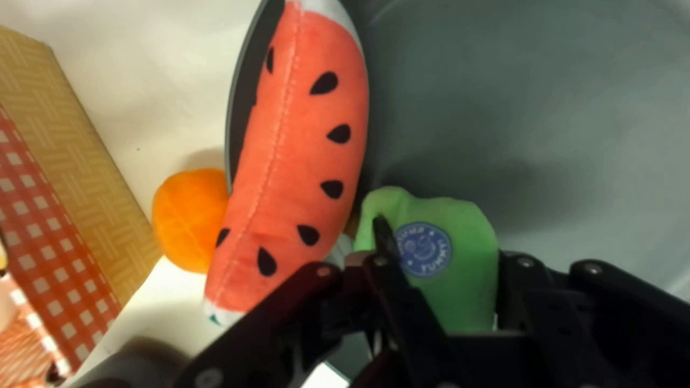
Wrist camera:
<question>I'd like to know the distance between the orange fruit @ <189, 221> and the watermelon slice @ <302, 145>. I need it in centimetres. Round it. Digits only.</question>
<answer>8</answer>
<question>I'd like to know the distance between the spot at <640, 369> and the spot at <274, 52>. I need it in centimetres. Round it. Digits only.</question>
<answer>15</answer>
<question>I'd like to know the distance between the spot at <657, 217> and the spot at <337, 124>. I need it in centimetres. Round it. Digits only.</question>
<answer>15</answer>
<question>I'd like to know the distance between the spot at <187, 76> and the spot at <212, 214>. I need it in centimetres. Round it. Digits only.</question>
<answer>8</answer>
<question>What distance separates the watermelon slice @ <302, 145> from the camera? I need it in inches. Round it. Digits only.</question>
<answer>6</answer>
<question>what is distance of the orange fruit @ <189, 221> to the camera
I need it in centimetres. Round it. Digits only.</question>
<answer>19</answer>
